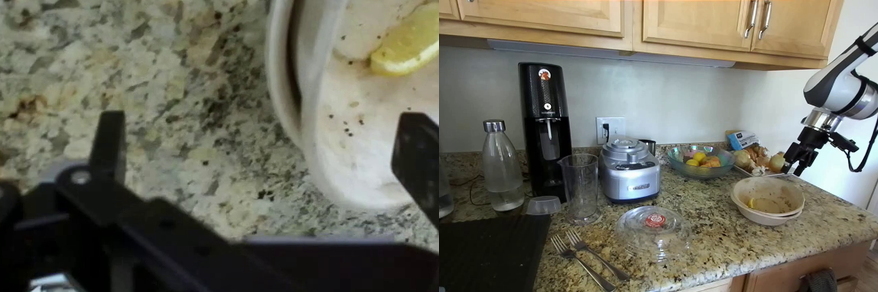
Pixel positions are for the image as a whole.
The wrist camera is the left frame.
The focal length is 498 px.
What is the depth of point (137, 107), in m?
0.279
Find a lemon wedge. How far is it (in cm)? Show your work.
Pixel: (417, 40)
Opposite edges: (398, 22), (430, 60)
Size in the image = √((430 - 398)² + (60 - 22)²) = 50 px
Physical size ≈ 2.9 cm
Distance from the camera = focal length × physical size / size in the image = 498 × 2.9 / 50 = 28.9 cm
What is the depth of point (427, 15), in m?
0.280
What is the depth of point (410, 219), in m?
0.420
